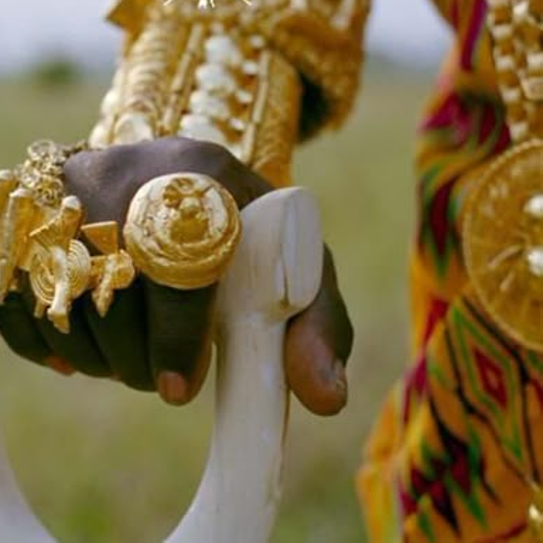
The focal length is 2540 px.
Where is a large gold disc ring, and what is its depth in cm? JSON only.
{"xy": [183, 229], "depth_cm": 88.2}
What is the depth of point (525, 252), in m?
1.010
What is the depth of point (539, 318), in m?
1.010
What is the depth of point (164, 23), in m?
1.125
